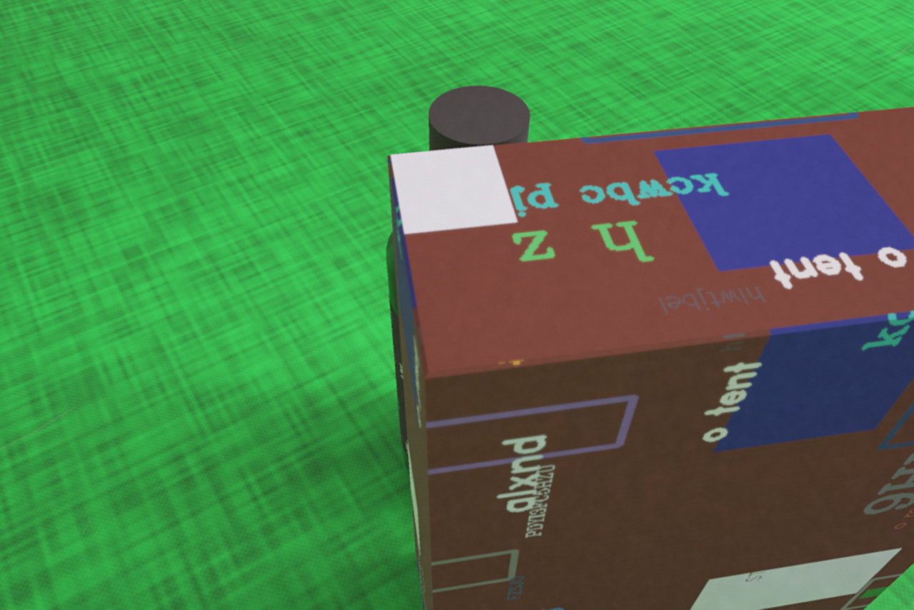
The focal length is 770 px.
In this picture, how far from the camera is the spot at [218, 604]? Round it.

31 cm from the camera.

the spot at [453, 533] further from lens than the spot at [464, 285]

yes

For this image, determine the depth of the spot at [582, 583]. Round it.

21 cm or so.

